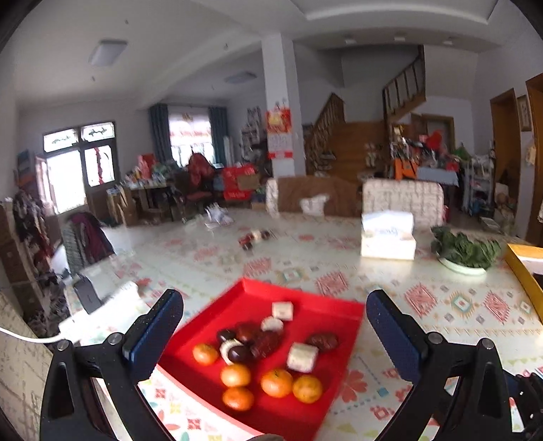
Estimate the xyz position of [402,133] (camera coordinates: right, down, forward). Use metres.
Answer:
(1.845, -1.254, 2.495)

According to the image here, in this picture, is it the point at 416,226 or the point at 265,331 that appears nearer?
the point at 265,331

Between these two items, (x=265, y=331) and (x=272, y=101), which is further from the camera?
(x=272, y=101)

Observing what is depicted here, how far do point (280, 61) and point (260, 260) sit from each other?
9.350 ft

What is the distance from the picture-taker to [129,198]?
11.957 feet

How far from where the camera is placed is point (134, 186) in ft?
12.431

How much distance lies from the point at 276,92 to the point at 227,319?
9.414 feet

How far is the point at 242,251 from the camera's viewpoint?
0.601 metres

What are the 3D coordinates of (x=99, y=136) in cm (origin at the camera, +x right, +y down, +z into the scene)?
(-393.4, -195.0, 354.3)

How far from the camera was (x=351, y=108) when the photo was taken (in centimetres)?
453.3

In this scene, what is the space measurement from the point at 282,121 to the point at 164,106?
4.308m

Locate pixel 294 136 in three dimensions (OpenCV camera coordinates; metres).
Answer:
(0.294, -1.094, 2.668)

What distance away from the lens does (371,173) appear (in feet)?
10.554

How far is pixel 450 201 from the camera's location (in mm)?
2931

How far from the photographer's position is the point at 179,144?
18.568 feet

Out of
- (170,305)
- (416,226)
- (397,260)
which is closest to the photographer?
(170,305)

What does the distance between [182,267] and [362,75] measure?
5622 millimetres

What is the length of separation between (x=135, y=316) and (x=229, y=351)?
24.6 cm

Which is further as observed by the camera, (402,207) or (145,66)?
(145,66)

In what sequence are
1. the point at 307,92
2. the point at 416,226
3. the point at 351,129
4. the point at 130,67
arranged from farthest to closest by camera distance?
the point at 307,92 → the point at 351,129 → the point at 130,67 → the point at 416,226

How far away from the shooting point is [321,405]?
17.3 centimetres

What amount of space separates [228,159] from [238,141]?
0.733 m

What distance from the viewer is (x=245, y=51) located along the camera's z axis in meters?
2.722
